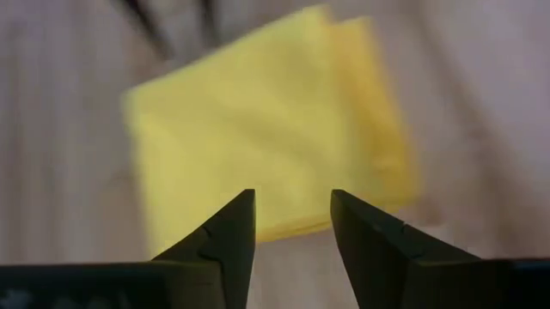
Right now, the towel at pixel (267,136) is 4.0 inches from the gripper tips.
